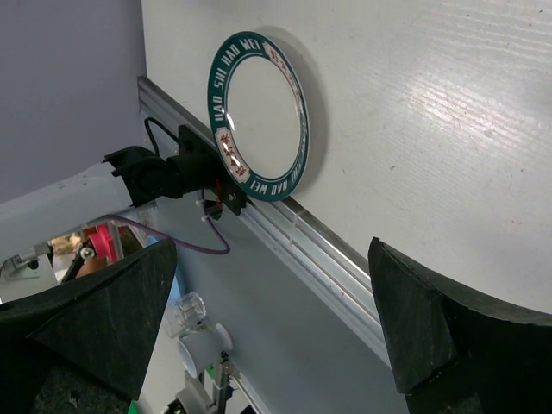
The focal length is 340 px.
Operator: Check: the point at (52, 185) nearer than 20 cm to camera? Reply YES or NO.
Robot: NO
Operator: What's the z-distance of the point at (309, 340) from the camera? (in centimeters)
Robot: 50.1 cm
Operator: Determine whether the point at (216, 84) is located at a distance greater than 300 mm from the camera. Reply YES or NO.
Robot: YES
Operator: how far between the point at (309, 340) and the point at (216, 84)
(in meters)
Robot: 0.387 m
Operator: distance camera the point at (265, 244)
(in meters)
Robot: 0.511 m
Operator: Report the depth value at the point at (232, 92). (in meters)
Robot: 0.447 m
